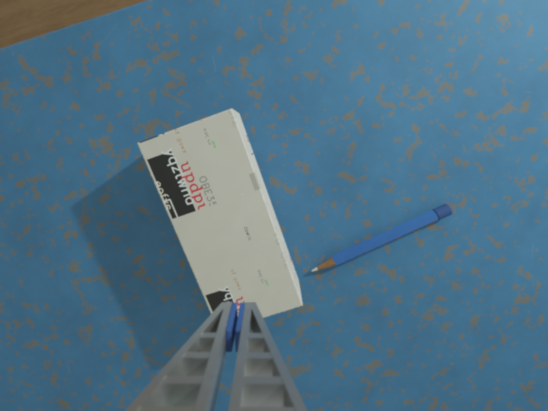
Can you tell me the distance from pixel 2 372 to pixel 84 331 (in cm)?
9.9

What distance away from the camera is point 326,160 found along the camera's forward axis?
0.850 feet

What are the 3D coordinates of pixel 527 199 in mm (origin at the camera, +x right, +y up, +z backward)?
(220, 6, -265)

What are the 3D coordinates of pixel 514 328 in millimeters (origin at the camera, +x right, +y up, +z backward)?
(229, -117, -292)

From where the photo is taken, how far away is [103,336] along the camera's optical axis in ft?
0.970

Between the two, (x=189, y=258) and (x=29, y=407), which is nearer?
(x=189, y=258)

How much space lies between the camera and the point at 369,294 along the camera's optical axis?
285 mm

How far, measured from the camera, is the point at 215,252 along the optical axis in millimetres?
228

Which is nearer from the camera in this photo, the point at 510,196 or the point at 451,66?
the point at 451,66

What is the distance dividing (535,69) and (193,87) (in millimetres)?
272

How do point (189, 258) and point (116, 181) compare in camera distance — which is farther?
point (116, 181)

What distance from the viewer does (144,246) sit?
276 millimetres

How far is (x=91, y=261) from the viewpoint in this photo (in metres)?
0.279

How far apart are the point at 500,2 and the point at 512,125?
0.094 metres

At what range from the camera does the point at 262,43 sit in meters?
0.240

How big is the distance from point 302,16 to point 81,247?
10.66 inches

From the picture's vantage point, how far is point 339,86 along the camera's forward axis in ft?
0.808
